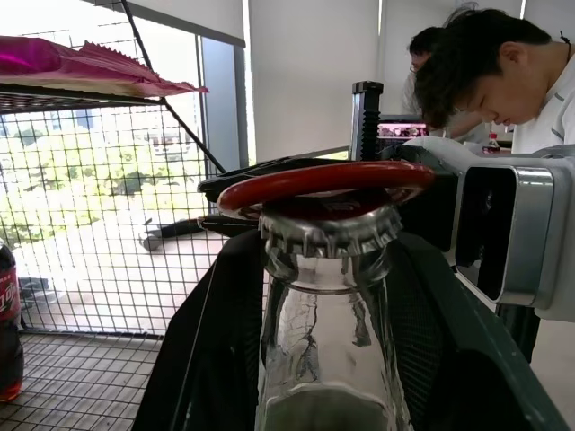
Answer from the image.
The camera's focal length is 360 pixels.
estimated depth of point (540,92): 77 centimetres
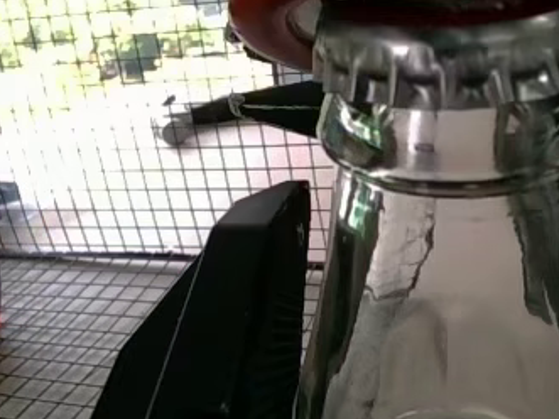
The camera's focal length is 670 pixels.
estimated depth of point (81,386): 31 centimetres
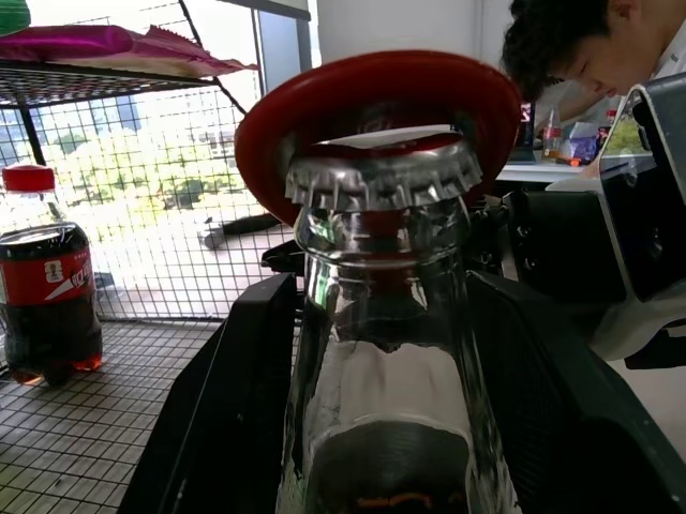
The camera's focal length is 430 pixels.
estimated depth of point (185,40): 22 centimetres
